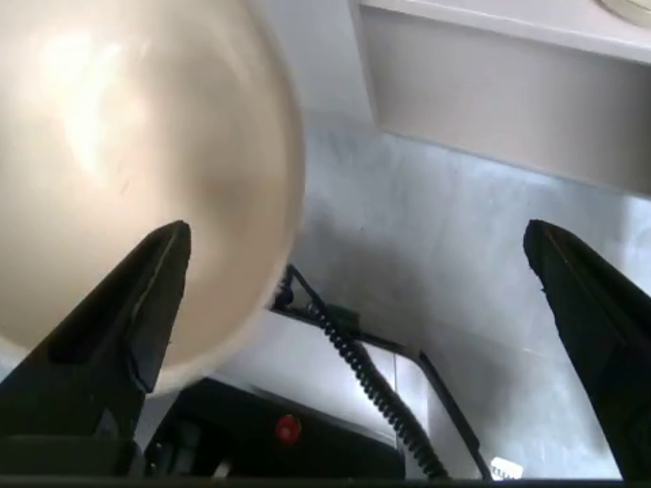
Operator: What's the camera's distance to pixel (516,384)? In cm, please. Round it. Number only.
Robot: 70
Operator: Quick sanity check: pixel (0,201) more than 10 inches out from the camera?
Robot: no
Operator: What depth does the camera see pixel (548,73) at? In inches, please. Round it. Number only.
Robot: 21
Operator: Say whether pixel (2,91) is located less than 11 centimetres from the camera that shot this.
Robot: no
